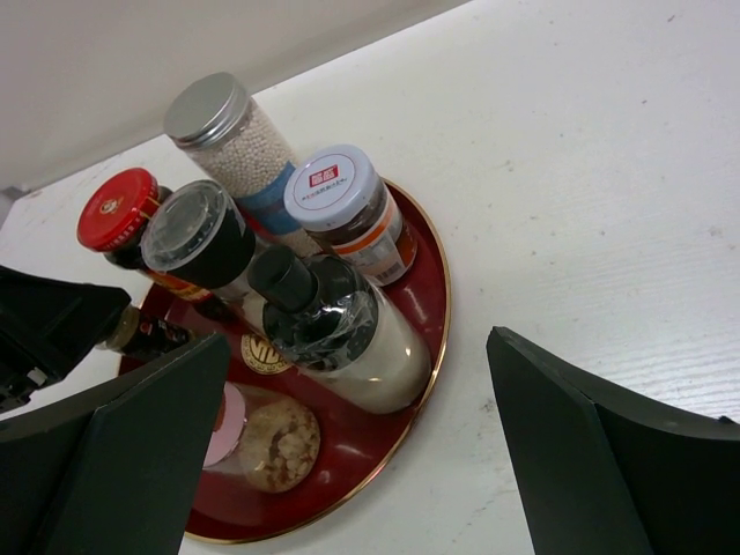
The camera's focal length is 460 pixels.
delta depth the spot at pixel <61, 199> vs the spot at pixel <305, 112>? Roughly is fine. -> That's about 6 inches.
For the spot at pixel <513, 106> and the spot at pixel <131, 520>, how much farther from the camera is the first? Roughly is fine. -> The gap is 12 inches.
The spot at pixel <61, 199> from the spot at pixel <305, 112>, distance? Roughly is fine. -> I'd say 17 inches.
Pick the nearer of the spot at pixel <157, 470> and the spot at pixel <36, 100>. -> The spot at pixel <157, 470> is closer.
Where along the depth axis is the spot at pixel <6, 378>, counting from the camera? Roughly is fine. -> Roughly 9 inches.
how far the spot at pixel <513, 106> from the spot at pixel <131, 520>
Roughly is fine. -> Straight line: 15 inches.
